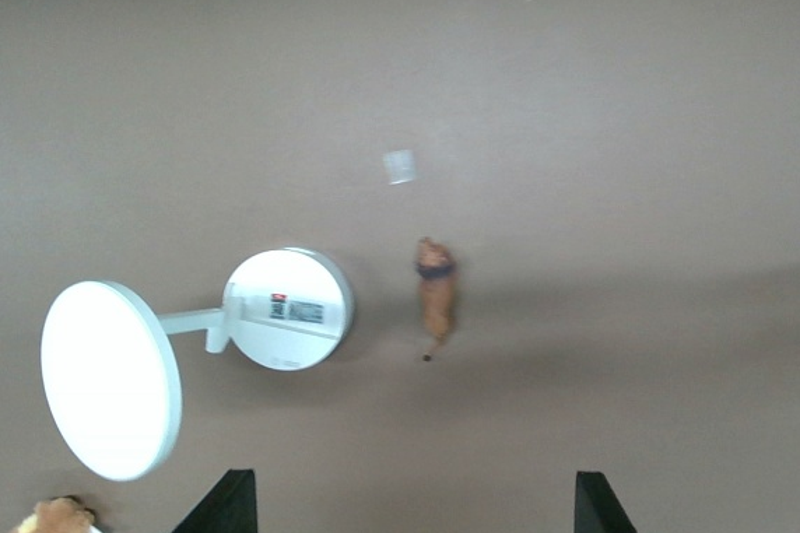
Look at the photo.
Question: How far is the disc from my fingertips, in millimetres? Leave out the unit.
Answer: 233

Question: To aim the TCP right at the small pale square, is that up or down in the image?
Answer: up

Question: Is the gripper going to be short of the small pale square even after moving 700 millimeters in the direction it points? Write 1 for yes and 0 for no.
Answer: 0

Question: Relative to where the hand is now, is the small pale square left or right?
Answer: left

